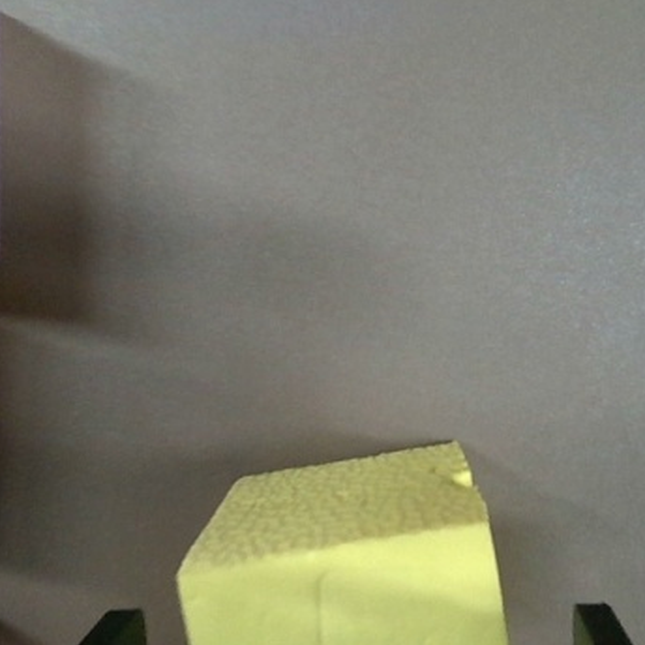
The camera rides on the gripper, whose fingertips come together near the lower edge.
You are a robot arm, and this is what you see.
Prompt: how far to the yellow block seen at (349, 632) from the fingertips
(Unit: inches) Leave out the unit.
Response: 1.1

